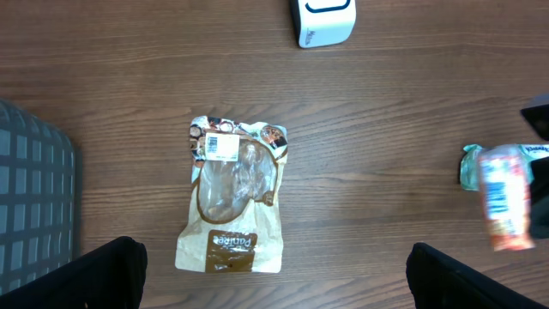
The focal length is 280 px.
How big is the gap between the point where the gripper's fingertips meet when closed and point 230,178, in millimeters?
327

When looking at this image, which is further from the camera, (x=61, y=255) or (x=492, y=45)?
(x=492, y=45)

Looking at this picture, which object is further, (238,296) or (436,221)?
(436,221)

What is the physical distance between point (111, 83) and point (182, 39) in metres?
0.134

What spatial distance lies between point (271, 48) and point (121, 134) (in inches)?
11.01

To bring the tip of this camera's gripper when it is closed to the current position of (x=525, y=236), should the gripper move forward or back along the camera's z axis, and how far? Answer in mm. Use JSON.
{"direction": "forward", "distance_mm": 131}

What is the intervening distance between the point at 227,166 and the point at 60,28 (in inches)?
14.14

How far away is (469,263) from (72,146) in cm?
63.8

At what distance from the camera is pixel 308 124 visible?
459 millimetres

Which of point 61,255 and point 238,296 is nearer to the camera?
point 61,255

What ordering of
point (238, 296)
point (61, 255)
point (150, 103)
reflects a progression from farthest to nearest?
point (150, 103)
point (238, 296)
point (61, 255)

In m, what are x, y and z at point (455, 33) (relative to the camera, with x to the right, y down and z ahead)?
(0.327, -0.224, 0.505)

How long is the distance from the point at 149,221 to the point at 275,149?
0.219 metres

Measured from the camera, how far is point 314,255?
43.1 cm

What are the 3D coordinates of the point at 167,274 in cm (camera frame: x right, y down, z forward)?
(-16.1, 17.6, 41.0)

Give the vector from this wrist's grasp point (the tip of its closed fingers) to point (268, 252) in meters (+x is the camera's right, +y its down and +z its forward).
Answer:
(-0.011, 0.110, 0.317)

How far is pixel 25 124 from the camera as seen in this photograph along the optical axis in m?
0.295

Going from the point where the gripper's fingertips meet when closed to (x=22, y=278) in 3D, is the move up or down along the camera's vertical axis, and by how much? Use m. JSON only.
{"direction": "down", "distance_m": 0.092}

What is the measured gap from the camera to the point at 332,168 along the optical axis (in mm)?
452

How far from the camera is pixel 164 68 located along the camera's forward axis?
17.82 inches

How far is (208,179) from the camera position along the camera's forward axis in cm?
41.7

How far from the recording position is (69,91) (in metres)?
0.435

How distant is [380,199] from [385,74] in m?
0.216

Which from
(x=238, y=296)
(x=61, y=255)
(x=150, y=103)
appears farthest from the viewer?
(x=150, y=103)

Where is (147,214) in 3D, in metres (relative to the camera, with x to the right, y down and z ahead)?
(-0.195, 0.089, 0.419)

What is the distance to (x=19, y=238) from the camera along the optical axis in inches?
10.92

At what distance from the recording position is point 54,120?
42.7 centimetres
